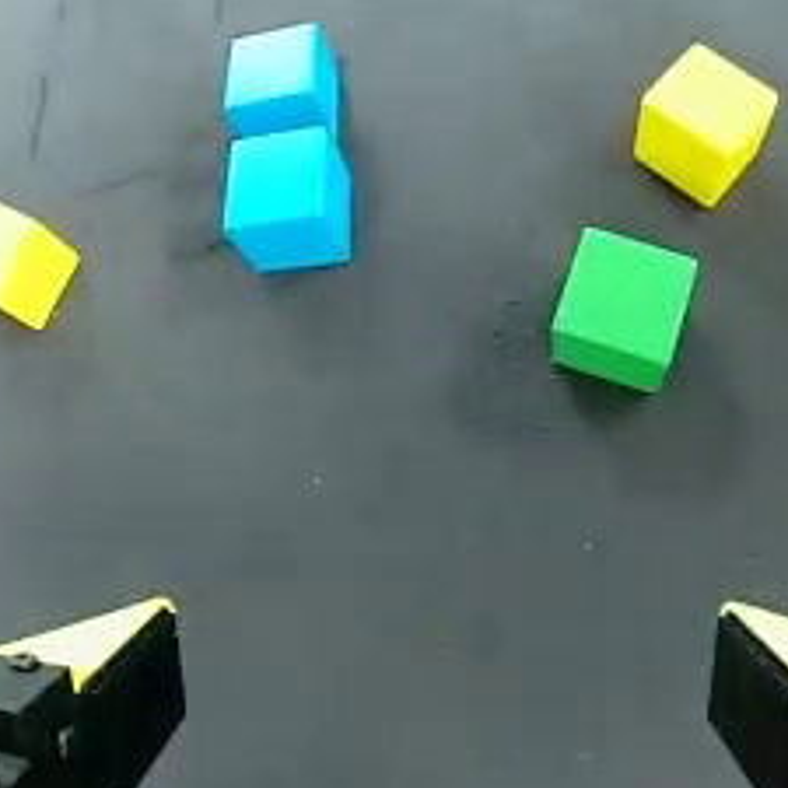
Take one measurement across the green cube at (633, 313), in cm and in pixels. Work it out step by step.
True size ≈ 3.0 cm
Edge pixels: (564, 293), (682, 328)
Apparent size = √((682 - 564)² + (328 - 293)²) = 123 px
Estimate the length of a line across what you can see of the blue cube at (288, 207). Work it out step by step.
True size ≈ 4.0 cm
Edge pixels: (288, 134), (288, 271)
Apparent size = 271 - 134 = 137 px
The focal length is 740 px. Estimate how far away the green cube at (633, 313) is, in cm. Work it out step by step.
Depth = focal length · true size / apparent size = 740 · 3.0 / 123 = 18.0 cm
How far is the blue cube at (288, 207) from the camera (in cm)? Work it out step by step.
Depth = focal length · true size / apparent size = 740 · 4.0 / 137 = 21.6 cm
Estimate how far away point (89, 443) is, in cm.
21.4
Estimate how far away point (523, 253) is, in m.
0.215
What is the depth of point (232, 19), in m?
0.265
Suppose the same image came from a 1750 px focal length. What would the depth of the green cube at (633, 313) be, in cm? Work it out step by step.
Depth = focal length · true size / apparent size = 1750 · 3.0 / 123 = 42.7 cm
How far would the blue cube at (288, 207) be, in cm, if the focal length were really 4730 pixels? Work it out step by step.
Depth = focal length · true size / apparent size = 4730 · 4.0 / 137 = 138.1 cm
